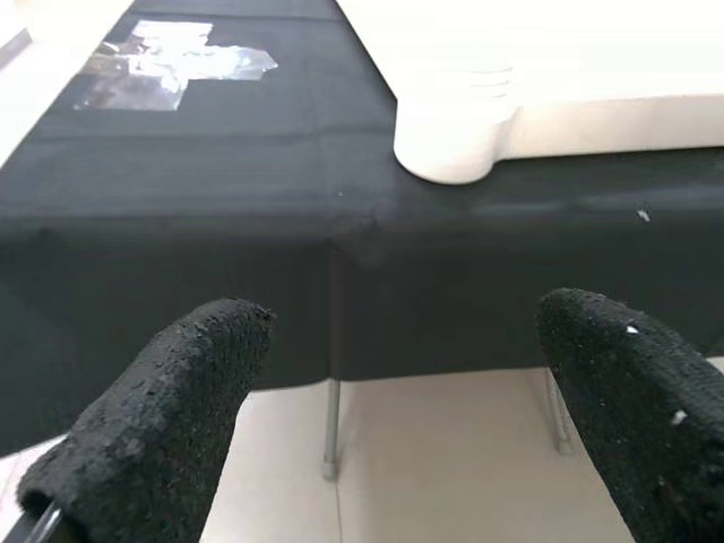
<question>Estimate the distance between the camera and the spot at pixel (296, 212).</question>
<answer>20.8 centimeters</answer>
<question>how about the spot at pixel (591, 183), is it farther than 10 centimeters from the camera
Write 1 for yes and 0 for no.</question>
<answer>1</answer>
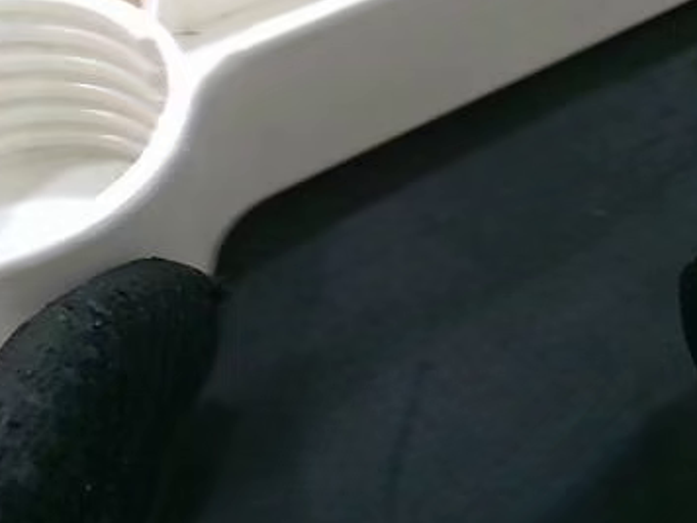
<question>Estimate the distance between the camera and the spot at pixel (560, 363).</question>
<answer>12.6 centimeters</answer>
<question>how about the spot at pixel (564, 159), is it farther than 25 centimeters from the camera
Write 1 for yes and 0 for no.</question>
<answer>0</answer>
